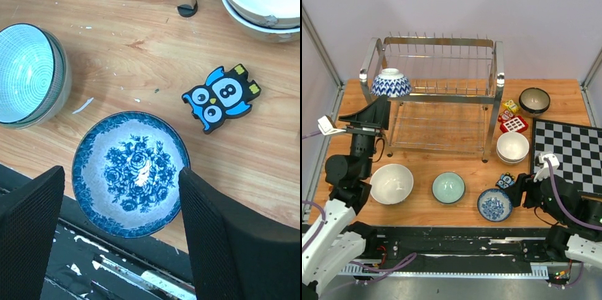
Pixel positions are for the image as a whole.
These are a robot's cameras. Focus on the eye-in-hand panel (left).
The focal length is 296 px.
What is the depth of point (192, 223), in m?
0.111
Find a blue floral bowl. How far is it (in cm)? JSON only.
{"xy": [131, 172], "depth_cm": 32.6}
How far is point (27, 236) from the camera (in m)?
0.097
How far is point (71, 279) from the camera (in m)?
0.339
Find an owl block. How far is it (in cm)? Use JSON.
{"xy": [221, 96], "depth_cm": 30.0}
